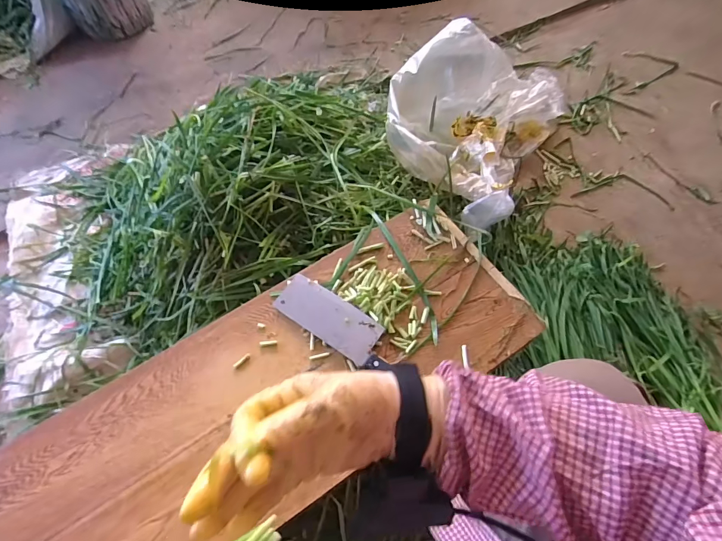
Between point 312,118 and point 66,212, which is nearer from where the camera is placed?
point 312,118

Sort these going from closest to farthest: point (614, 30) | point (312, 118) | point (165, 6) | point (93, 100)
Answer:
point (312, 118), point (93, 100), point (614, 30), point (165, 6)

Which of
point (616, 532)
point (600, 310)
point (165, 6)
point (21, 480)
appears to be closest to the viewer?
point (616, 532)

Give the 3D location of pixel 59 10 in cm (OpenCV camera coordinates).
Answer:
(-108.0, -93.1, 138.3)

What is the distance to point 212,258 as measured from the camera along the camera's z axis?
72.3 centimetres

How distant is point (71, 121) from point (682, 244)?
5.973ft

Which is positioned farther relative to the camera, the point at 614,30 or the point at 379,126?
the point at 614,30

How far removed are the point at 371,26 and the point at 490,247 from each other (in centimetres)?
105.4

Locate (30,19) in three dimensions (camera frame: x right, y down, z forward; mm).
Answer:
(-1218, -923, 1419)

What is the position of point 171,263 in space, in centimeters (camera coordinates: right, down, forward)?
(-36.5, -1.4, 74.8)

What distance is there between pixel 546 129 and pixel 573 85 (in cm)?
24.8

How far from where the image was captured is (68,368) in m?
0.816

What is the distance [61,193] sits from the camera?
107.2 centimetres

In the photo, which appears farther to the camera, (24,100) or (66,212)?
(24,100)

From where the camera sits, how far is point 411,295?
2.070 ft

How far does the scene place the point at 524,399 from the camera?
0.283m

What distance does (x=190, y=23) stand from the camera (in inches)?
58.19

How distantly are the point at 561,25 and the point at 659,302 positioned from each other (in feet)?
3.663

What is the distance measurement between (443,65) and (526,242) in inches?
20.18

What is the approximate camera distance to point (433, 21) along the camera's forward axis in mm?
1449

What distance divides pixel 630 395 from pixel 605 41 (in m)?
1.526

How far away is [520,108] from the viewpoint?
109.4cm

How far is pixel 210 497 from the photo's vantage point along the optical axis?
221 mm
